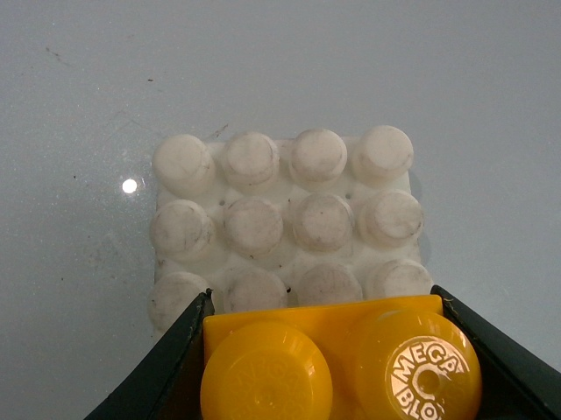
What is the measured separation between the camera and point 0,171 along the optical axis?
18.7cm

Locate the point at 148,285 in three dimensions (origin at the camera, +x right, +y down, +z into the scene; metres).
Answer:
(-0.066, 0.035, 0.174)

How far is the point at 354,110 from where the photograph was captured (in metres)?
0.197

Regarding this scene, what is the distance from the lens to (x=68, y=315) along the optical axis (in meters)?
0.171

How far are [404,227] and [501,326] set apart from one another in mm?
79

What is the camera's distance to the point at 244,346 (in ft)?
0.230

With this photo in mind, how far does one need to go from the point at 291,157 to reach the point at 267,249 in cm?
4.5

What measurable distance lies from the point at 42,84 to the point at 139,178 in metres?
0.084

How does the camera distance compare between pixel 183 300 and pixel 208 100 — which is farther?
pixel 208 100

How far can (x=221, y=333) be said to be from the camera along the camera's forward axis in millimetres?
81

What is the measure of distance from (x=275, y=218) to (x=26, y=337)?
135 millimetres

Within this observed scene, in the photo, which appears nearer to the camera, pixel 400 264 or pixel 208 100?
pixel 400 264

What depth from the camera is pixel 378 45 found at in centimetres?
20.8

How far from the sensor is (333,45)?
0.208m

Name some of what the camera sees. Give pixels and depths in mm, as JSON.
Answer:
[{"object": "yellow block", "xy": [337, 364], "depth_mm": 78}]

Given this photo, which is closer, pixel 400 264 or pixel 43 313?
pixel 400 264

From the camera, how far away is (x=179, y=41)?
0.207 metres

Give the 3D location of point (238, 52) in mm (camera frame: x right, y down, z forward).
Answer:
(-25, -97, 206)
